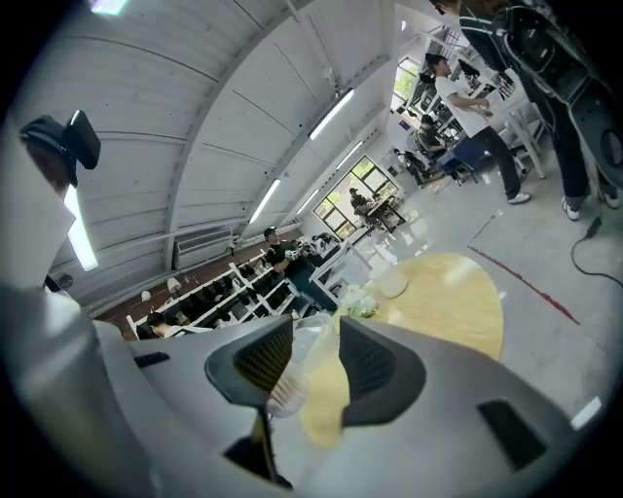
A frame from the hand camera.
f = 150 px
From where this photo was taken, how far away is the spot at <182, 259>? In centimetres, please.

I'd estimate 214.6 cm.

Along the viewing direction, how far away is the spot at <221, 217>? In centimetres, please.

Close to 278.0 cm.

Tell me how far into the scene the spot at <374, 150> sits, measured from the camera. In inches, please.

Roughly 170.7 in.

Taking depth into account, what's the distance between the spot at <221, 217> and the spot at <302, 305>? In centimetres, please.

Around 265.1 cm.

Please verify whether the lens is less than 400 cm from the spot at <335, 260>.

yes

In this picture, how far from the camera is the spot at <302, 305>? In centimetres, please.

Looks like 321.9 cm.

